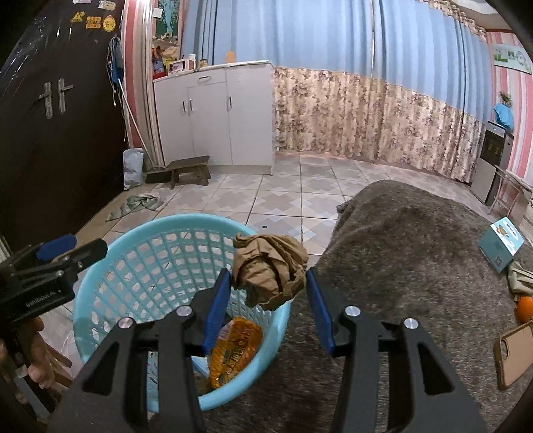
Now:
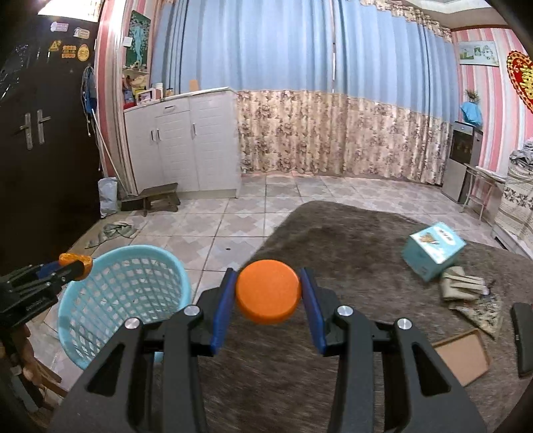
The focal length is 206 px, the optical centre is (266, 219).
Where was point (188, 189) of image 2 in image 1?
[220, 163]
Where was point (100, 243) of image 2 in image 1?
[123, 216]
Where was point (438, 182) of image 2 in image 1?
[467, 180]
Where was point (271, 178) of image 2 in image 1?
[305, 157]
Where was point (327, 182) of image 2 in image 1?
[361, 167]
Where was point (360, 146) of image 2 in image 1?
[396, 134]
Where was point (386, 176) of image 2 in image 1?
[418, 168]
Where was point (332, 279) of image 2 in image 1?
[435, 264]
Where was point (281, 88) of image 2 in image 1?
[319, 67]
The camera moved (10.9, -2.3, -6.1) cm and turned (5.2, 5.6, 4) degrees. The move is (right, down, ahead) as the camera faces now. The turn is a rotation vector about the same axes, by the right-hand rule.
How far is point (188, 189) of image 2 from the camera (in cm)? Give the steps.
In image 1: (220, 163)
Lens distortion: small
Corrected for the turn = (220, 163) rotated by (-5.2, -5.6, -4) degrees = (196, 185)
Shift in x = 196 - 188 = 8 px, too small to triangulate
Depth by eye ≈ 170.7 cm
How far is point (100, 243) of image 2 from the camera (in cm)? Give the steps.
In image 1: (123, 216)
Lens distortion: too large to triangulate
Depth by eye ≈ 114.9 cm
